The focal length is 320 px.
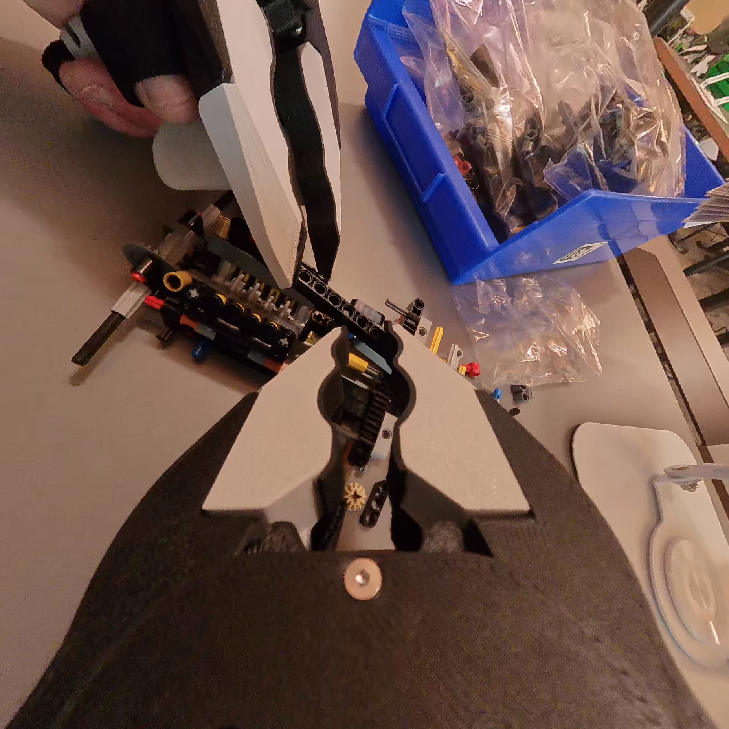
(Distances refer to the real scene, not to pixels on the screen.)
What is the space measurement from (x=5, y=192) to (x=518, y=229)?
0.281 m

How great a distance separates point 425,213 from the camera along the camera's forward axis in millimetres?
237

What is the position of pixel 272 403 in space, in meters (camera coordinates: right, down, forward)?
(-0.026, 0.011, 0.090)

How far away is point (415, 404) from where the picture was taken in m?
0.090

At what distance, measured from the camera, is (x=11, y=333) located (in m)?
0.127

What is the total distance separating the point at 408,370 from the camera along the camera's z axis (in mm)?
103

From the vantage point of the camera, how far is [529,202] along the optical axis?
0.214 m

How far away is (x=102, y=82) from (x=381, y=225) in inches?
6.30

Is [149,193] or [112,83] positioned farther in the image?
[149,193]

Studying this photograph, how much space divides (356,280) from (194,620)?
0.187 metres

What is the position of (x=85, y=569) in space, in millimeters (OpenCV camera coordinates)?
(-98, 72, 114)

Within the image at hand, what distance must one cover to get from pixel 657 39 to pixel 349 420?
2387mm

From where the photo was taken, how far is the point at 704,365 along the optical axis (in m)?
0.380

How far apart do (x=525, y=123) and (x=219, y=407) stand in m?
0.262

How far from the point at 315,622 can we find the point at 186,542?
0.094 feet

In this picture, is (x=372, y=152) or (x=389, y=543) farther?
(x=372, y=152)

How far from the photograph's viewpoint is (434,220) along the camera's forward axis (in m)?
0.218

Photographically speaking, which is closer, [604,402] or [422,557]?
[422,557]

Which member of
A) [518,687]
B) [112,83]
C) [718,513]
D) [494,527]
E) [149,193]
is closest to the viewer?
[518,687]

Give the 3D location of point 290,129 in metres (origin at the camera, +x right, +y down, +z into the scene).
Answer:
(-0.034, -0.110, 0.147)

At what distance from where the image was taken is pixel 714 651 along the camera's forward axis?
0.212 m

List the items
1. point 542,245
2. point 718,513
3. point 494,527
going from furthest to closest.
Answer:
point 718,513 > point 542,245 > point 494,527

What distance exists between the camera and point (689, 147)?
0.298 metres
